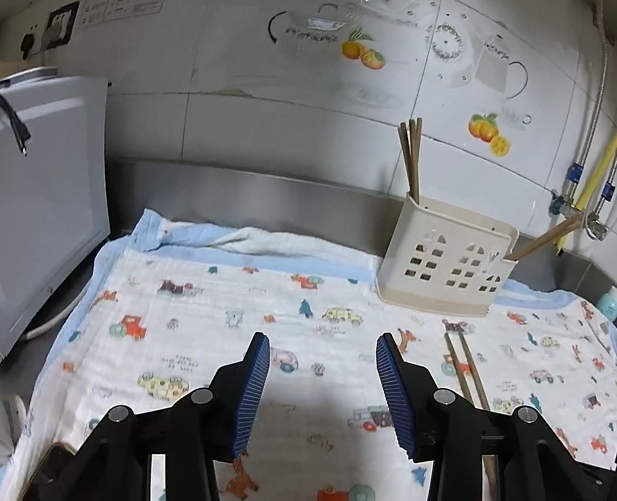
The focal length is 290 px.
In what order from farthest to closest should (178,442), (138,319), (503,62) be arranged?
(503,62) → (138,319) → (178,442)

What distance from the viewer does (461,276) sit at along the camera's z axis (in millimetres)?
354

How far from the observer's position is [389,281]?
0.376 metres

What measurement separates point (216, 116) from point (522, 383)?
561 millimetres

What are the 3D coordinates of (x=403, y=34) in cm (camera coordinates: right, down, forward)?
(13.1, -31.5, 32.1)

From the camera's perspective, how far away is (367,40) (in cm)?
32.8

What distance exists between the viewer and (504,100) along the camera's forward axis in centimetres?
36.0

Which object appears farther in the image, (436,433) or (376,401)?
(376,401)

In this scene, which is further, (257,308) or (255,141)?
(255,141)

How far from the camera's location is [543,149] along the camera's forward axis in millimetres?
397

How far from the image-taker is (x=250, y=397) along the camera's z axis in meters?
0.084

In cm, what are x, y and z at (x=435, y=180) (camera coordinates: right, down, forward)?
(20.5, -11.6, 43.6)

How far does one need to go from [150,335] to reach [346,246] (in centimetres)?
30.6

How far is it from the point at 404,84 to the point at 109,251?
483 mm

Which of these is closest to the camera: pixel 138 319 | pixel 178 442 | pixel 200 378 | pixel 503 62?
pixel 178 442

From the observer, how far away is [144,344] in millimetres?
244

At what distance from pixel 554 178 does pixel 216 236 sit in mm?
645

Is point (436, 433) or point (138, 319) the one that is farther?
point (138, 319)

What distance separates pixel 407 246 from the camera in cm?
34.5

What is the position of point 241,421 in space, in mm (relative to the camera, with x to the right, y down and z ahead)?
(-20, 48, 71)

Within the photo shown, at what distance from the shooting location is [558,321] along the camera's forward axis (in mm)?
419

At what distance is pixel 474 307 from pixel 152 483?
449mm

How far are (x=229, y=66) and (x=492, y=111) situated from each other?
1.362 ft
